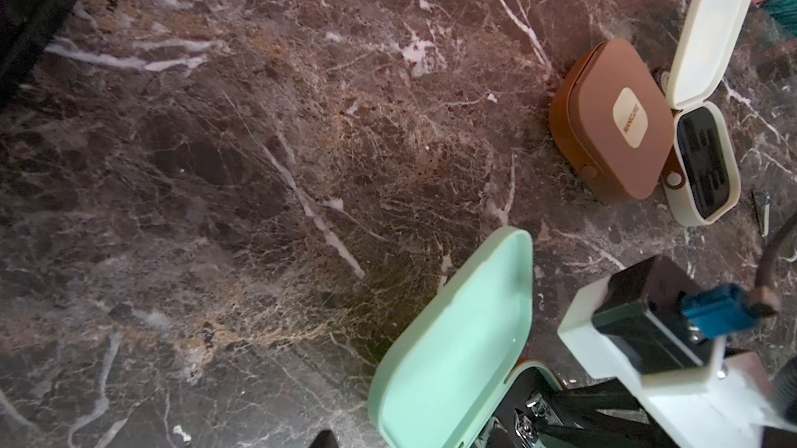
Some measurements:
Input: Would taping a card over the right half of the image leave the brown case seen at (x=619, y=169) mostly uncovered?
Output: no
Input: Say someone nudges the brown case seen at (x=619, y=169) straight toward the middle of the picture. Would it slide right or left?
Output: left
